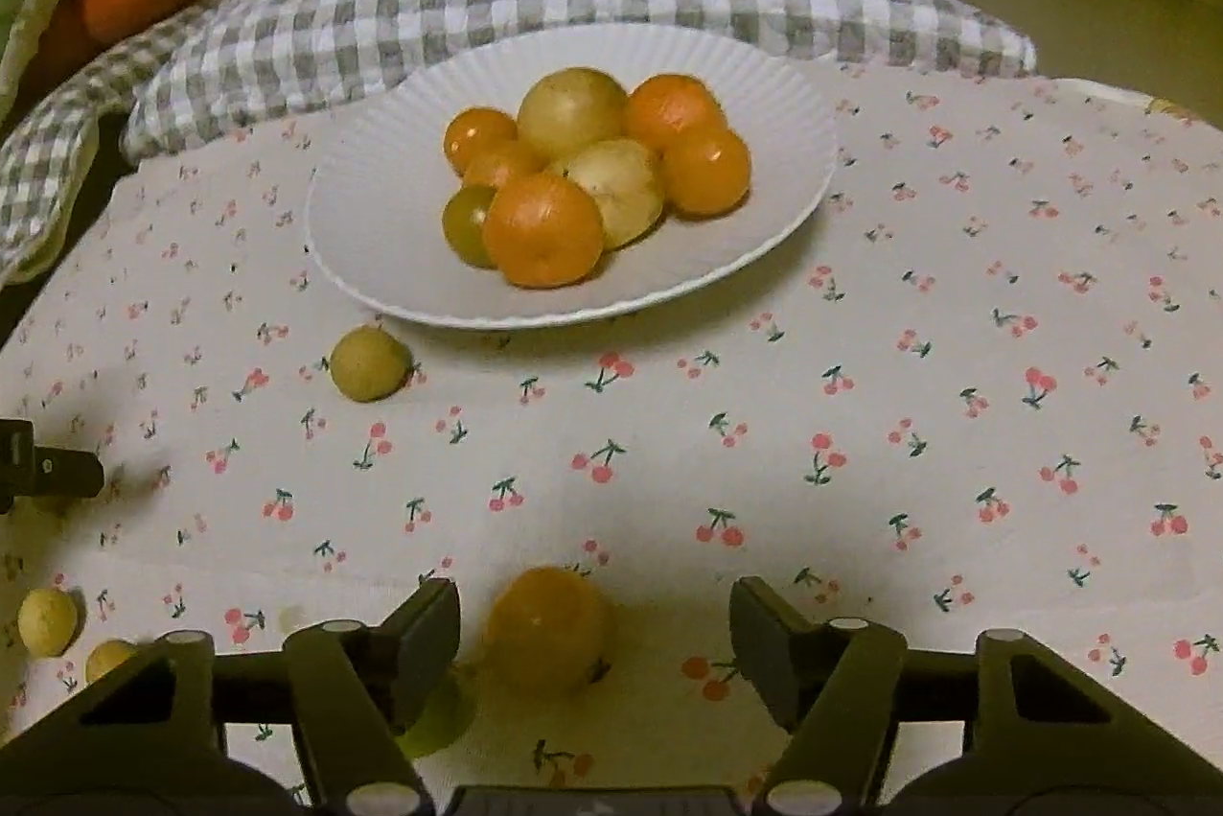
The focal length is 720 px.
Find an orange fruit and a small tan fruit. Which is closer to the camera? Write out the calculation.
Orange fruit: pixel (545, 628), depth ≈ 17.3 cm
Small tan fruit: pixel (369, 363), depth ≈ 24.7 cm
Depths: 17.3 < 24.7
Closer to the camera: orange fruit
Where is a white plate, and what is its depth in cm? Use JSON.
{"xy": [369, 225], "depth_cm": 26.7}
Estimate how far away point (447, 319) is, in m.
0.21
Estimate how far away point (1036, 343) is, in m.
0.23
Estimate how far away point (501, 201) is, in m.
0.22
